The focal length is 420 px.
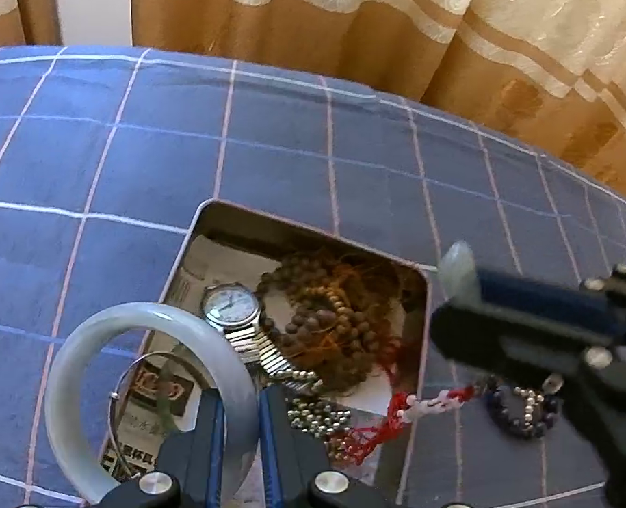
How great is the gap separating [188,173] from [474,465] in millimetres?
296

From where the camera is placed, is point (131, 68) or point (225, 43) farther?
point (225, 43)

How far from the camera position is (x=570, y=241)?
0.40 meters

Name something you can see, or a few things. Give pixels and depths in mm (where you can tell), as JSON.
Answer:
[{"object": "wristwatch", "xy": [230, 307], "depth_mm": 242}, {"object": "open tin box", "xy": [206, 225]}, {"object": "pale jade bangle", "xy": [83, 355]}]

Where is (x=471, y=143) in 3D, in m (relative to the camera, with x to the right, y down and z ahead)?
(0.173, -0.119, 0.420)

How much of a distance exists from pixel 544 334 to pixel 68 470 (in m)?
0.15

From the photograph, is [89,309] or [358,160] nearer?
[89,309]

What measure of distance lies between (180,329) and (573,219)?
46.9 cm

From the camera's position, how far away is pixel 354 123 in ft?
1.23

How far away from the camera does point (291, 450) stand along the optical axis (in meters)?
0.09

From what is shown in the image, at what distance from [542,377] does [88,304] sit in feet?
0.79

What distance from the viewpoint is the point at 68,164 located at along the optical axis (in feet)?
0.90

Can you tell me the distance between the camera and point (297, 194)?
0.32m

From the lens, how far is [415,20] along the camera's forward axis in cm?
66.3

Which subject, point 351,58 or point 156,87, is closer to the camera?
point 156,87

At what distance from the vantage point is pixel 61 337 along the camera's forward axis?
0.21 metres

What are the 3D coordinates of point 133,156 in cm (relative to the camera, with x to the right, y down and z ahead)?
(-13.4, -7.7, 29.4)

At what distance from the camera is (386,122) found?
390 mm
